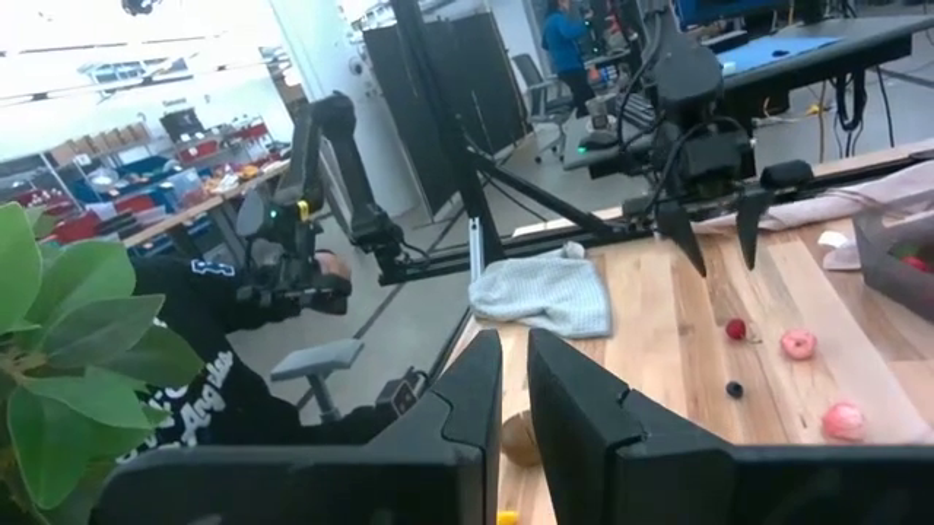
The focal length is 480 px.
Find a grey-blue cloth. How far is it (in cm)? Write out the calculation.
Location: (543, 292)
Endpoints: (471, 301), (604, 288)
Size in the image = sqrt((604 - 471)^2 + (301 - 288)^2) = 134 px
Actual size ≈ 21.2 cm
Depth = focal length * actual size / size in the image = 480 * 21.2 / 134 = 75.9 cm
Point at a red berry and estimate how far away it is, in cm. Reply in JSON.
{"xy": [737, 325], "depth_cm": 53.2}
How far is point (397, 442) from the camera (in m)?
0.060
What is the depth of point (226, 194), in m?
3.207
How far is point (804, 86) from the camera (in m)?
1.020
